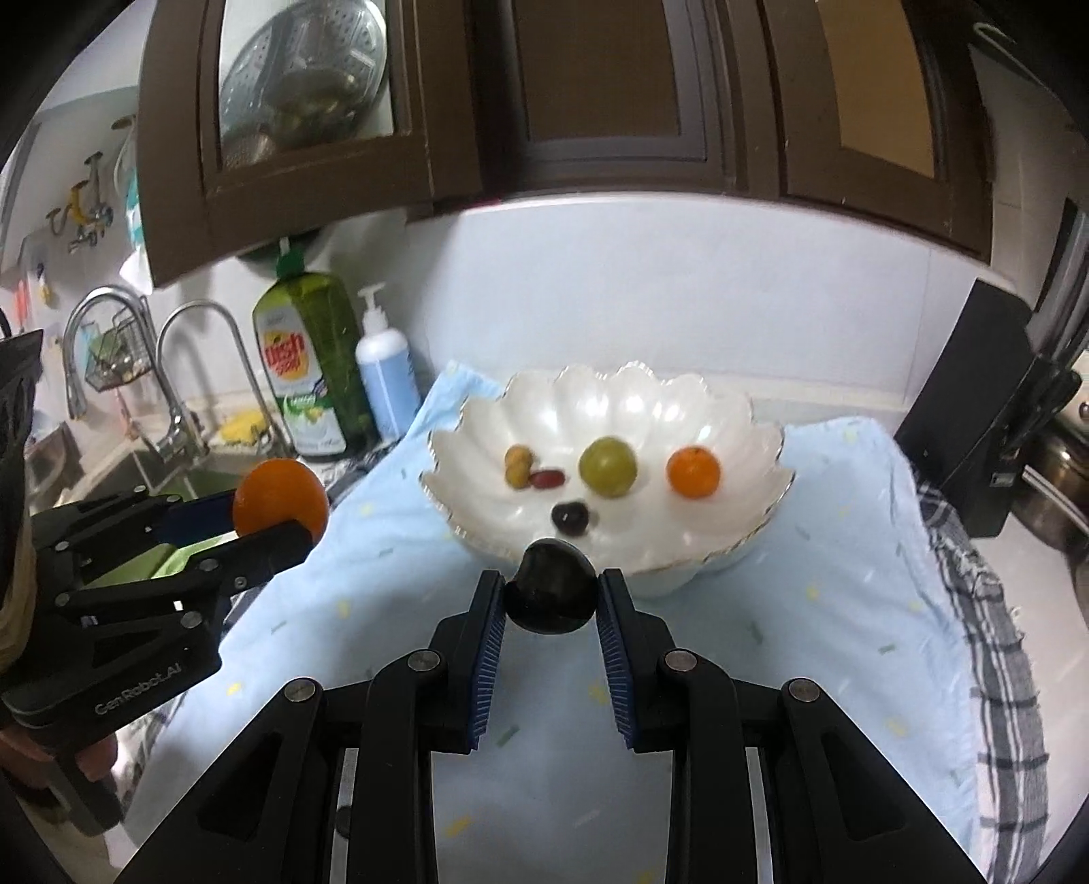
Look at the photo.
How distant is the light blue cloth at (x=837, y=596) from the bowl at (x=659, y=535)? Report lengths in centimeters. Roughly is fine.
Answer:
They're about 15 centimeters apart.
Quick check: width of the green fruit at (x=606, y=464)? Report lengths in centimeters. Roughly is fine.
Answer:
I'd estimate 5 centimeters.
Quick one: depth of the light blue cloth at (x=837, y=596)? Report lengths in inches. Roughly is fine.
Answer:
I'd estimate 10 inches.
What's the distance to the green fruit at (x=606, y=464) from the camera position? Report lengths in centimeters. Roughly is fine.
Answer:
33 centimeters.
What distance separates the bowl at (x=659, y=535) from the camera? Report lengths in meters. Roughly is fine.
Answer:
The bowl at (x=659, y=535) sits about 0.31 meters away.
